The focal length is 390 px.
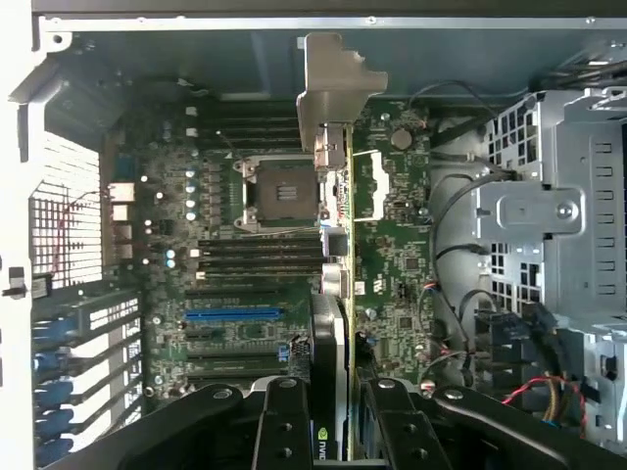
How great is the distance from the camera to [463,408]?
0.308 ft

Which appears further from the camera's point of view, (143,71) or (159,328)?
(159,328)

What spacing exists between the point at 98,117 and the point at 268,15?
0.165m

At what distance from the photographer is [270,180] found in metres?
0.377

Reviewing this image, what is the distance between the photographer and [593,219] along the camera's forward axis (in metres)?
0.306

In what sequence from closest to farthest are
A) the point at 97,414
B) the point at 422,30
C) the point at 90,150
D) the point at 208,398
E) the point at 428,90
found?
the point at 208,398 < the point at 422,30 < the point at 97,414 < the point at 90,150 < the point at 428,90

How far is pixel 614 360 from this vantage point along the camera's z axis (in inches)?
11.68

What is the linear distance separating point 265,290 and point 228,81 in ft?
0.638

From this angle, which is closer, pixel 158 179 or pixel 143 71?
pixel 143 71

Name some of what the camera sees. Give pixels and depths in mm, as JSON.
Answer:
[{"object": "CPU socket", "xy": [285, 191], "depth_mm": 377}, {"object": "motherboard", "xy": [402, 254], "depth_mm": 383}, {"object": "metal drive cage", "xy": [557, 206], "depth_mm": 306}, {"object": "gpu", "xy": [345, 294], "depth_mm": 147}]

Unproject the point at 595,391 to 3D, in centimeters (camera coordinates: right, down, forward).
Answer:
(22.2, 11.9, 29.9)

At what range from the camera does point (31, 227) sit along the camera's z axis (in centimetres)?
22.8

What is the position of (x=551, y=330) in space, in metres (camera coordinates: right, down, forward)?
(0.184, 0.070, 0.294)

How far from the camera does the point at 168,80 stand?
1.068 ft

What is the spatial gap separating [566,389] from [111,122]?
42.5 cm

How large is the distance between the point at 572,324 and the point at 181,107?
0.378 meters

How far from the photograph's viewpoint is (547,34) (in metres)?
0.256

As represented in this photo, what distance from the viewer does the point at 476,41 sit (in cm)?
26.1
